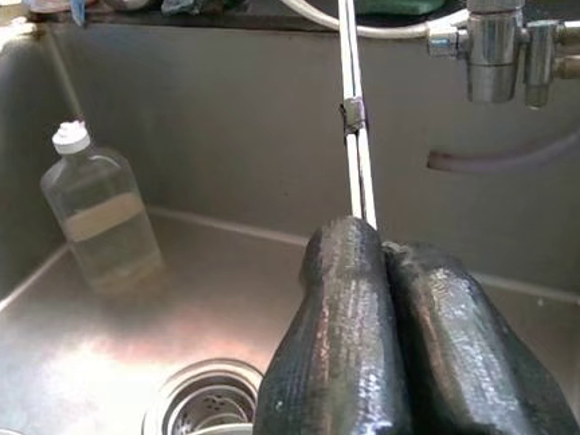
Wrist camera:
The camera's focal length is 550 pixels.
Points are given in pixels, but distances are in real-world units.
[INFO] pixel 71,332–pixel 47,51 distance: 27.8cm
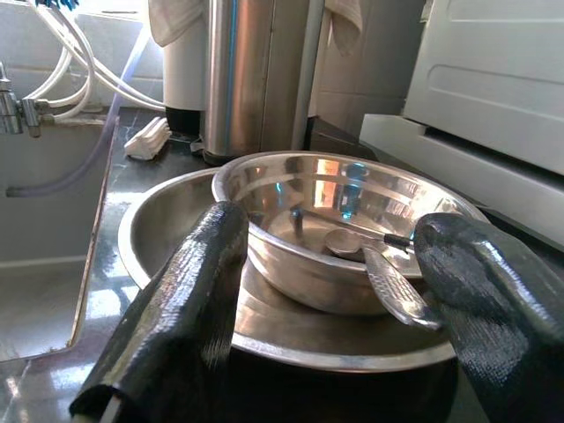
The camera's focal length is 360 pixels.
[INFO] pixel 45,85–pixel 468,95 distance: 55.4cm
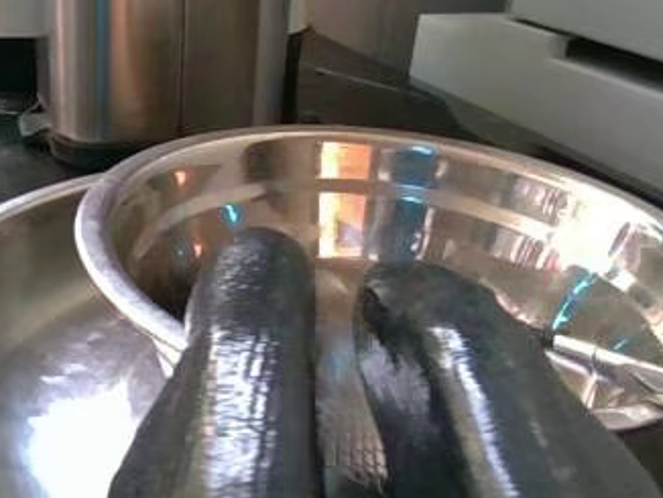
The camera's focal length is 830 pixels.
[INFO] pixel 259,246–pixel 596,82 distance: 44.3cm
